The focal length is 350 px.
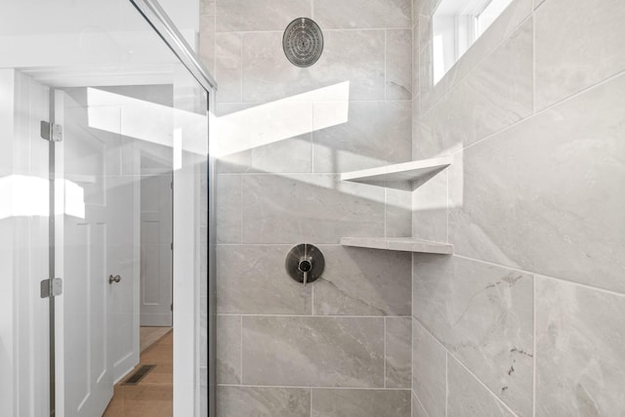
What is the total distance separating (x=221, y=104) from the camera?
4.76 ft

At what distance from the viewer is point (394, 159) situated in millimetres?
1443

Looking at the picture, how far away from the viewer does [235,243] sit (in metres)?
1.45

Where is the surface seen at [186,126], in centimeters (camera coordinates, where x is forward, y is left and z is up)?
(117, 42, 27)

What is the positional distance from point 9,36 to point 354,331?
133cm

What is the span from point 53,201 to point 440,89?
107 centimetres

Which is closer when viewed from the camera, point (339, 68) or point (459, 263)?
point (459, 263)

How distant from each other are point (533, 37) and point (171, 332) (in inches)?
46.3

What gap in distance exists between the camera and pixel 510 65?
73 cm

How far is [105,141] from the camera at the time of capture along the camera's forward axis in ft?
2.34

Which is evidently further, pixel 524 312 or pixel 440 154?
pixel 440 154

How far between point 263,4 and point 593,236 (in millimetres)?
1410

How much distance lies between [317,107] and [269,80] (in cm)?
23

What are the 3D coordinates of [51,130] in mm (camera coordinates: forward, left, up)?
(546, 402, 120)

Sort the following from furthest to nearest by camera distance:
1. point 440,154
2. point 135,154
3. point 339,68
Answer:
point 339,68, point 440,154, point 135,154

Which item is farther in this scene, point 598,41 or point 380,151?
point 380,151

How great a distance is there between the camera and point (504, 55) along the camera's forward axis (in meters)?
0.76

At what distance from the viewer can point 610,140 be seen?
1.61 feet

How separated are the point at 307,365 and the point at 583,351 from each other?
107cm

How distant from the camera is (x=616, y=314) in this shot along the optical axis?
48 cm

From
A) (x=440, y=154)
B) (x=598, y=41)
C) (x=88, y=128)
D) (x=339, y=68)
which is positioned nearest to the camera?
(x=598, y=41)

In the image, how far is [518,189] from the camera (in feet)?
2.33

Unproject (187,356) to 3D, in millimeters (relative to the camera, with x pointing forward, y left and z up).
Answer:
(1230, 432, -515)
